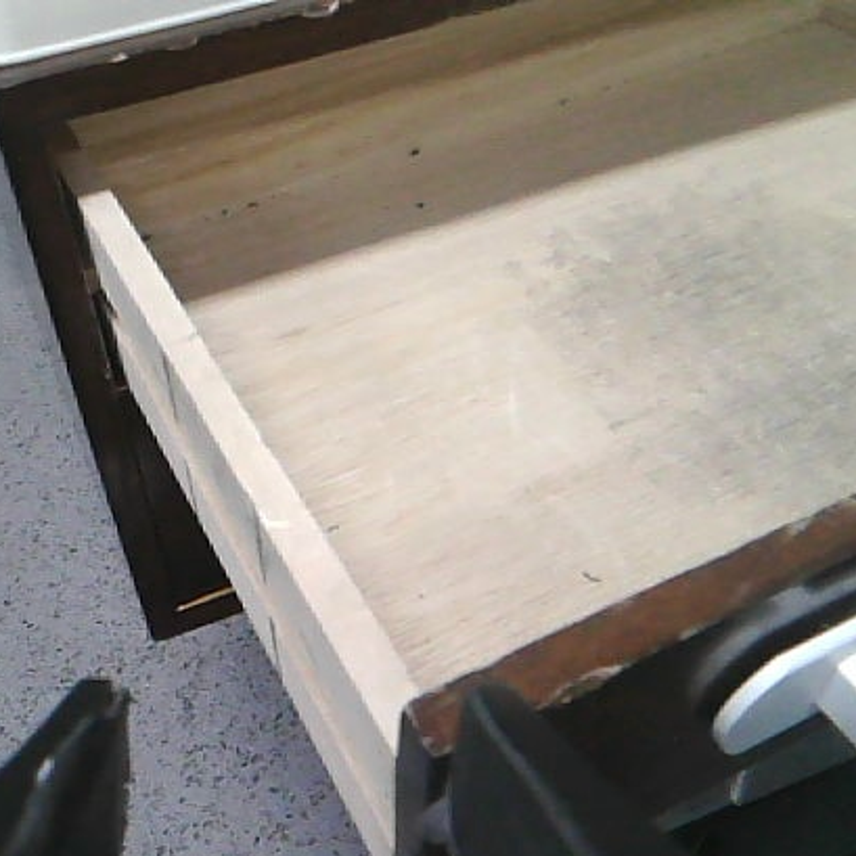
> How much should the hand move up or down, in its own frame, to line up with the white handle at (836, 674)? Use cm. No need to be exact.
Down by 2 cm
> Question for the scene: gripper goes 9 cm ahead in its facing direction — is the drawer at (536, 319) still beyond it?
Yep
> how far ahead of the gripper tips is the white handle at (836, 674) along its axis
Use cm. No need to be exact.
5 cm
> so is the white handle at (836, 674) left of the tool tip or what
Nope
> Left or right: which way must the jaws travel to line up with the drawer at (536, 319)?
Right
